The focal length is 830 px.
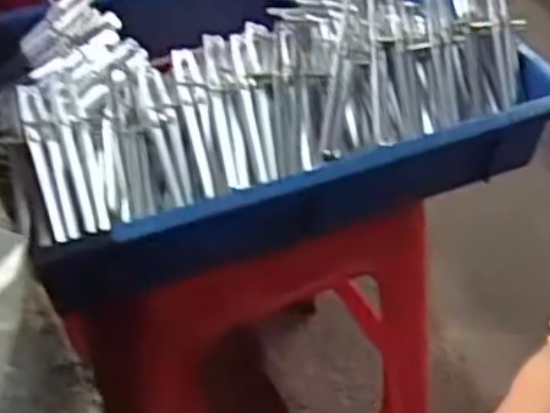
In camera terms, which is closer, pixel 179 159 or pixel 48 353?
pixel 48 353

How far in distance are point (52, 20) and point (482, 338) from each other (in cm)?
64.8

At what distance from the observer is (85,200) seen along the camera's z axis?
1.801ft

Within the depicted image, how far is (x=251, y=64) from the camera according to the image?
0.578 metres

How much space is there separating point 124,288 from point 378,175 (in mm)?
191

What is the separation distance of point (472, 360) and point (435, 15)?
0.548 metres

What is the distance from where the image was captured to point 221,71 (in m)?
0.575

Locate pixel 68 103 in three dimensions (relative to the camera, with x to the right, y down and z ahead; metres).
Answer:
(-0.143, -0.072, 0.582)

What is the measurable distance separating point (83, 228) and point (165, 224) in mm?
62

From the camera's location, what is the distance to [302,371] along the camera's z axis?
1037 millimetres

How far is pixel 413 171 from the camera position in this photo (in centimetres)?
58.3

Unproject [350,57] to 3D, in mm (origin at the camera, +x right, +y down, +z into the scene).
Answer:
(53, -106, 585)

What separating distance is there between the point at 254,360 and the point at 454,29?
0.545 metres

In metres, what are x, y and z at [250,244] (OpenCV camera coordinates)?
(-0.017, 0.027, 0.579)

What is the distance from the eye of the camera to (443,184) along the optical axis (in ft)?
2.035

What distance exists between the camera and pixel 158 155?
56.2 cm

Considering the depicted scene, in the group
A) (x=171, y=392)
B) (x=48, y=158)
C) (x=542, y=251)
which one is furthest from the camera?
(x=542, y=251)

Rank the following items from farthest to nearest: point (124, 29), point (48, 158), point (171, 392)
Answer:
1. point (171, 392)
2. point (124, 29)
3. point (48, 158)

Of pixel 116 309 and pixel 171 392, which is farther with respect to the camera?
pixel 171 392

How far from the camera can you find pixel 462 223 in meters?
1.081

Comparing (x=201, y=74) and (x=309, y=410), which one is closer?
(x=201, y=74)

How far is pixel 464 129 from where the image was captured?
57.4cm

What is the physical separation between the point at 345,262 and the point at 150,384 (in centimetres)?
30.3
